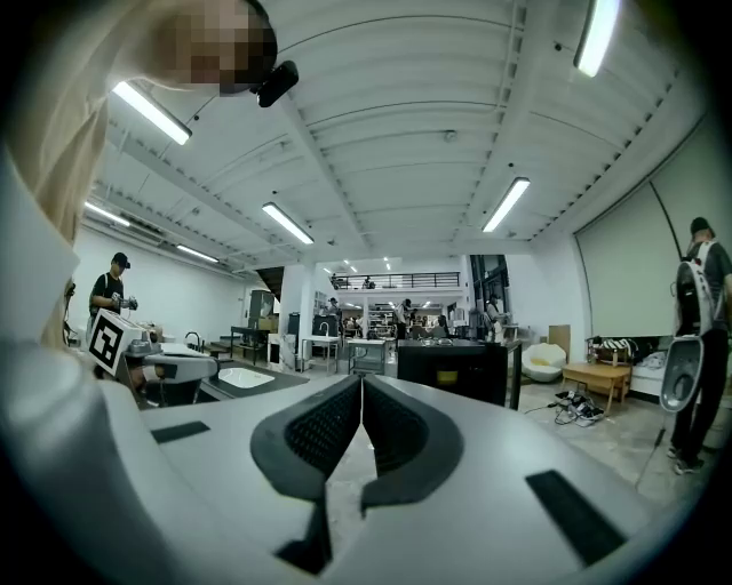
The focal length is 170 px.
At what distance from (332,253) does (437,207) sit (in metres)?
2.606

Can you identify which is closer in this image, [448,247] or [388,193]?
[388,193]

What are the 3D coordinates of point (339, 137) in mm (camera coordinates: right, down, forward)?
(-278, -1545, 1413)

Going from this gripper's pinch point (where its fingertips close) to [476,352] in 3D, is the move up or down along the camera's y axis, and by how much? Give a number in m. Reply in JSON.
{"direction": "down", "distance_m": 0.198}

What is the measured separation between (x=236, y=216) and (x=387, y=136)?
2.734 meters

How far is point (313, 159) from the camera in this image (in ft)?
4.870

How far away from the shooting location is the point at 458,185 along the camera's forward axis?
1969mm

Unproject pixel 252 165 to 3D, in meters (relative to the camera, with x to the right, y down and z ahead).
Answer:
(-1.404, -1.524, 1.615)

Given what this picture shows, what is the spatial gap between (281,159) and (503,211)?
284.8 centimetres

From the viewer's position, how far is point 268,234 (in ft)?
10.827

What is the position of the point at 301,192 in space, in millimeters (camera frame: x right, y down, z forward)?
(-941, -1396, 2219)

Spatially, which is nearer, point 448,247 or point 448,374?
point 448,374

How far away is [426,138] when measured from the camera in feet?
4.497

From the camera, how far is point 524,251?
3.131 metres

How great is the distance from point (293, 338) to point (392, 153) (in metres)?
4.064

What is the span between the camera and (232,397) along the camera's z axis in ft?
2.085

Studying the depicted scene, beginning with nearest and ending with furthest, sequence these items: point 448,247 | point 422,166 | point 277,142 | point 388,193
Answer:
point 277,142, point 422,166, point 388,193, point 448,247

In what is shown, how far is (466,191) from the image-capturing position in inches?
80.80

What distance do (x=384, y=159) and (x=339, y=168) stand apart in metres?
0.560

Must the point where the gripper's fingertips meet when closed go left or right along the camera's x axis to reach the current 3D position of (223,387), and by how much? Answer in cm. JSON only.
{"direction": "left", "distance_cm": 77.2}

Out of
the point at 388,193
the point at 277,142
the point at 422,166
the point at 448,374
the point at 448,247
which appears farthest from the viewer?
the point at 448,247

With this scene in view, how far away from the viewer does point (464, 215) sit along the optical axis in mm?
2602

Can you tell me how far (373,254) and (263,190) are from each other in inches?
103.17

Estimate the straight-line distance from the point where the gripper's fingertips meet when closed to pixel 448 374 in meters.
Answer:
0.799

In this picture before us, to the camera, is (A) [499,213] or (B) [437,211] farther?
(B) [437,211]

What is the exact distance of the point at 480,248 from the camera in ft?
11.073

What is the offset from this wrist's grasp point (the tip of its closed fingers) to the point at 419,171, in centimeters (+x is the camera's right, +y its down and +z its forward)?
(65.7, -149.4, 172.9)
